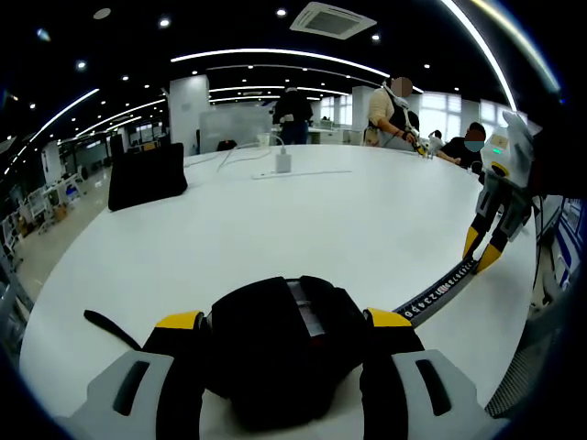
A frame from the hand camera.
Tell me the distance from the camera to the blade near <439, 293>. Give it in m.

About 0.147m.

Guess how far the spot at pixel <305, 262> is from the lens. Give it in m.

About 0.218m.

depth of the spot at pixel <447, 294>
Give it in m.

About 0.144m.

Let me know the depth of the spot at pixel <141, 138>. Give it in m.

About 4.044m.

